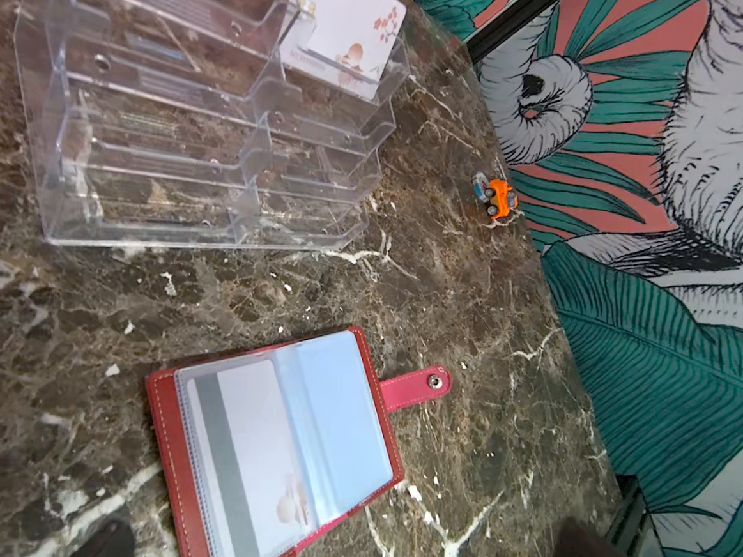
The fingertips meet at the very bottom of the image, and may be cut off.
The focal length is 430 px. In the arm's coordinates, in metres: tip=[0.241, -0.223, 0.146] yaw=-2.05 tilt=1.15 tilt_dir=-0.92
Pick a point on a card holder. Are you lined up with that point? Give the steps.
Card holder: at (273, 423)
Going straight down, the gripper lands at: (123, 547)
Offset right in the picture ≈ 0.062 m
Offset up in the picture ≈ 0.056 m
Picture right, in the arm's axes = (cos(yaw), sin(yaw)) = (cos(-2.05), sin(-2.05)) = (-0.461, -0.887)
Picture up, in the arm's axes = (-sin(yaw), cos(yaw)) = (0.887, -0.461)
Move = offset right × picture right + offset up × picture up = 0.062 × (-0.461, -0.887) + 0.056 × (0.887, -0.461) = (0.021, -0.081) m
Target = tip + move = (0.241, -0.223) + (0.021, -0.081) = (0.262, -0.304) m
Length of the move = √(0.021² + (-0.081)²) = 0.084 m
Lined up (within 0.02 m)? 0.084 ≥ 0.02, so no
